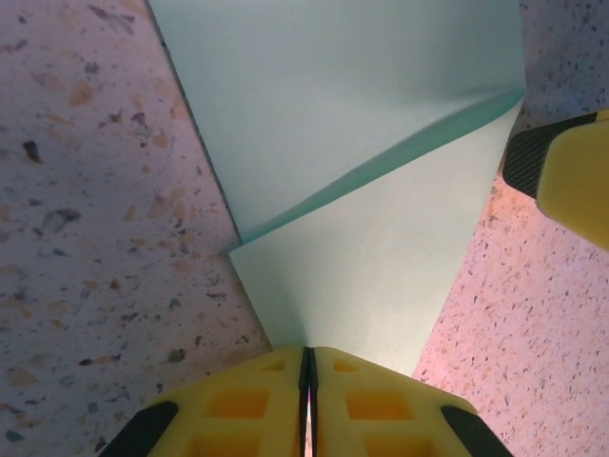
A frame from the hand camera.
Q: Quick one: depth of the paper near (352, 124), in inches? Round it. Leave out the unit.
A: 4
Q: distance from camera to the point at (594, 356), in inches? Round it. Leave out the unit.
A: 7
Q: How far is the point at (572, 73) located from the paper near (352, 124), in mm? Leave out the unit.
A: 94
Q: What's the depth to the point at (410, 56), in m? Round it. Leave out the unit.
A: 0.09
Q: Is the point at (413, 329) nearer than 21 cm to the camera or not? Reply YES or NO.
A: YES.
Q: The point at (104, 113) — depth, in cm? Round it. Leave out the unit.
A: 6
